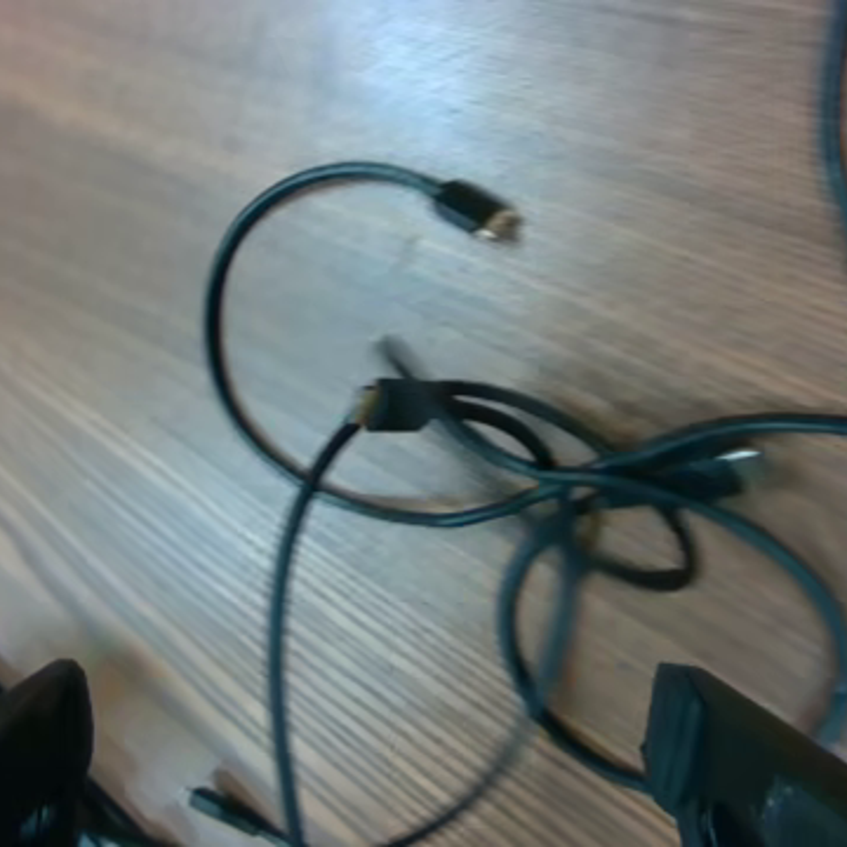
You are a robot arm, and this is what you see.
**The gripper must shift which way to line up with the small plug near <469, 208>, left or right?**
right

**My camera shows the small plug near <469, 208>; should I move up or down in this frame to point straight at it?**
up

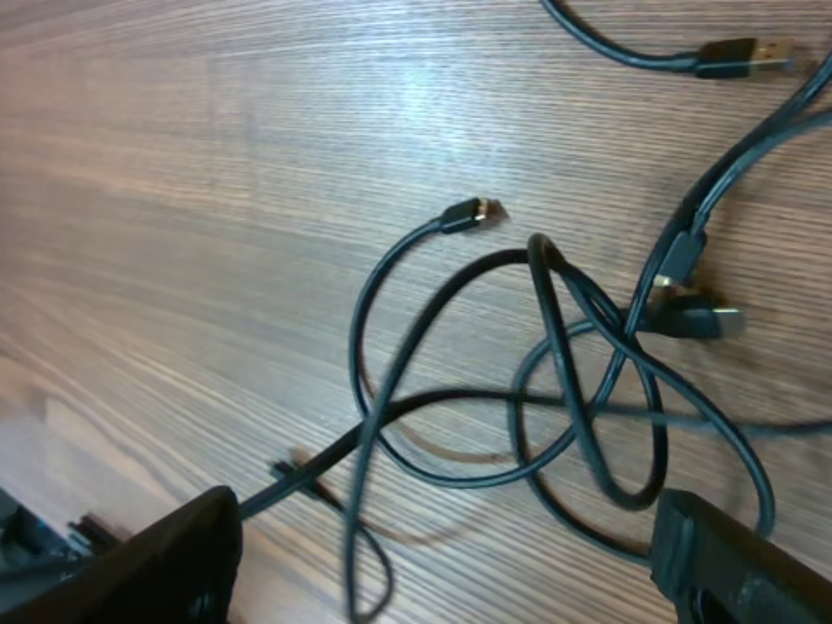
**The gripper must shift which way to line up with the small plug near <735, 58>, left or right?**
right

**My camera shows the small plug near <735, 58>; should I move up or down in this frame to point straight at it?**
up

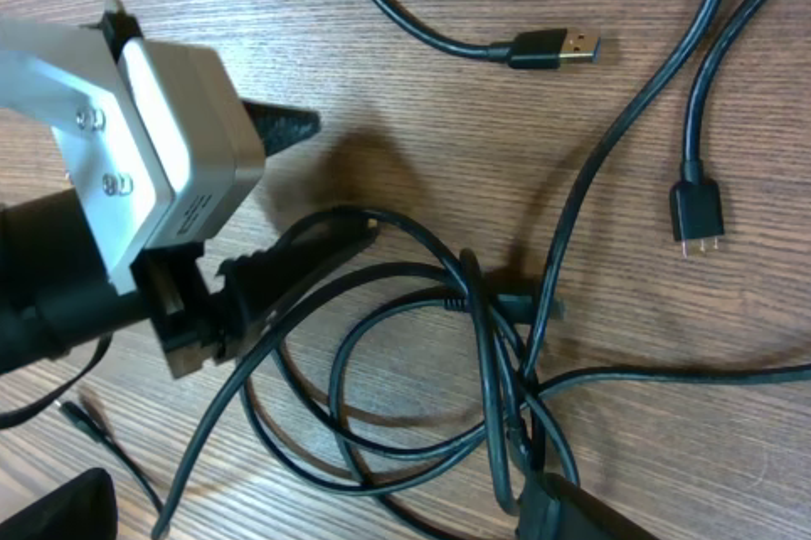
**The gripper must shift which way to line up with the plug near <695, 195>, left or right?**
right

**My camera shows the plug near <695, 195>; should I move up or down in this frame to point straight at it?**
up

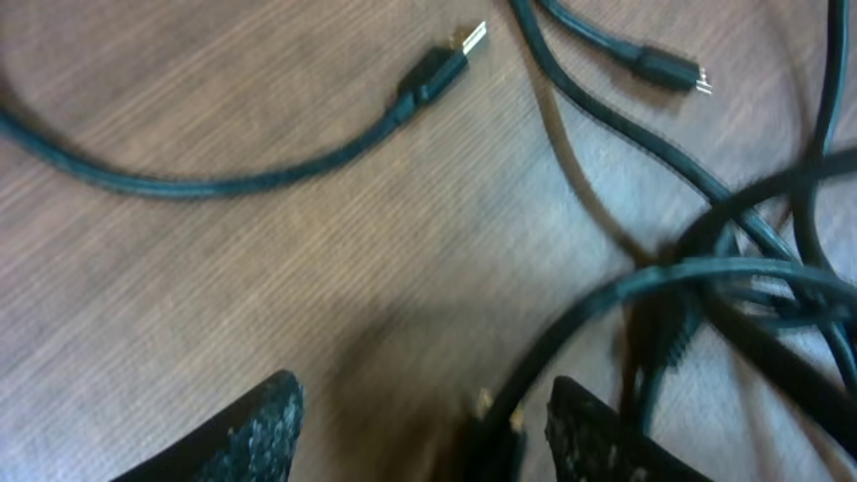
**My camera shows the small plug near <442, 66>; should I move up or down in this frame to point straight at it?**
up

